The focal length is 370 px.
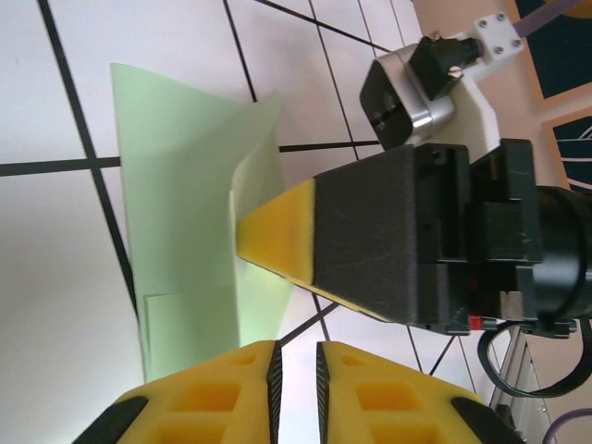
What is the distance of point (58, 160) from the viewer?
0.412 ft

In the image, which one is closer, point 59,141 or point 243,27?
point 59,141

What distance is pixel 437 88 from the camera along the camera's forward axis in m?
0.161

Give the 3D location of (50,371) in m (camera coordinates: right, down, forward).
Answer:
(-0.075, 0.045, 0.111)

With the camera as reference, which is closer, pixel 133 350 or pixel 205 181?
pixel 133 350

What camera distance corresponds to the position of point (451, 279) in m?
0.119

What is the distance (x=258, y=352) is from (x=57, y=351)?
0.074 metres

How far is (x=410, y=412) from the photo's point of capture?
0.060 m

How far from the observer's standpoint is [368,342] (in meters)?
0.245

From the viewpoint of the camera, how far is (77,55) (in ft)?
0.454

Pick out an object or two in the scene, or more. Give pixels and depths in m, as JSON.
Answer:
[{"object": "paper", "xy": [177, 185], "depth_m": 0.160}]

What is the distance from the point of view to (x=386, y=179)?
4.60 inches

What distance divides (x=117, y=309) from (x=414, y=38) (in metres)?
0.502

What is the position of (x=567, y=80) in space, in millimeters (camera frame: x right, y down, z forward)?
(372, -195, 493)

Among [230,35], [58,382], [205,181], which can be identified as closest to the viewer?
[58,382]

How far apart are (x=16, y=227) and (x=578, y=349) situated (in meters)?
0.703

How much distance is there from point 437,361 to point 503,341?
0.767ft

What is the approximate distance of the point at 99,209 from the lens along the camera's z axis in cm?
13.3
